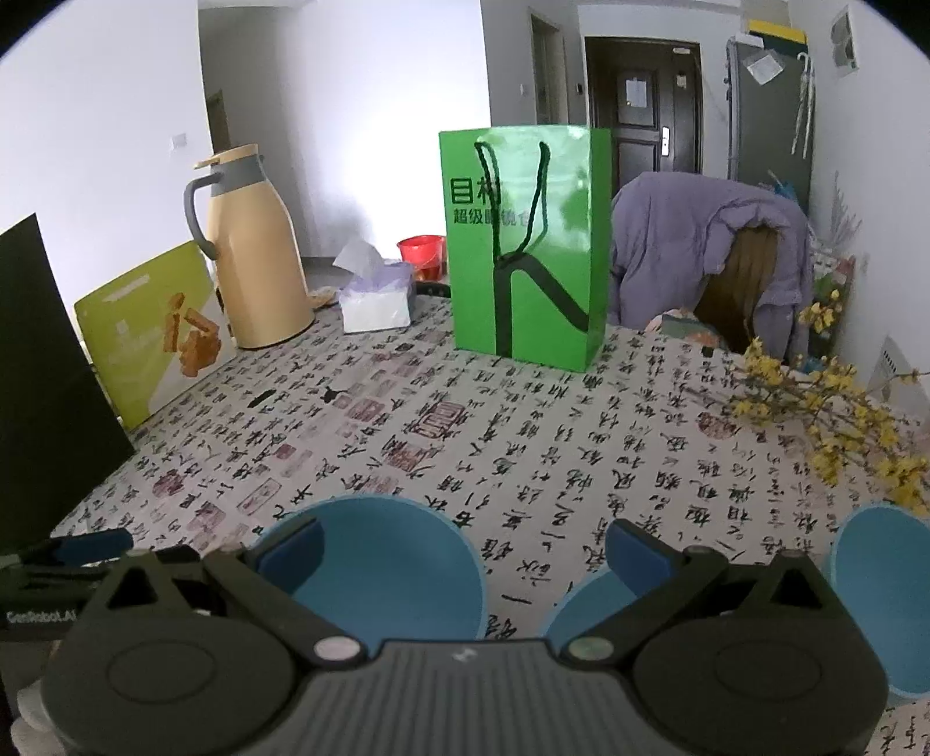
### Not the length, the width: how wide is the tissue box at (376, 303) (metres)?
0.111 metres

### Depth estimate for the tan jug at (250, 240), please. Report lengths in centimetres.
54.8 centimetres

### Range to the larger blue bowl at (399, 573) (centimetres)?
28.0 centimetres

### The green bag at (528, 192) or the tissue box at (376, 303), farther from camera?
The tissue box

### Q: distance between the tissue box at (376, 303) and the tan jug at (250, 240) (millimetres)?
222 millimetres

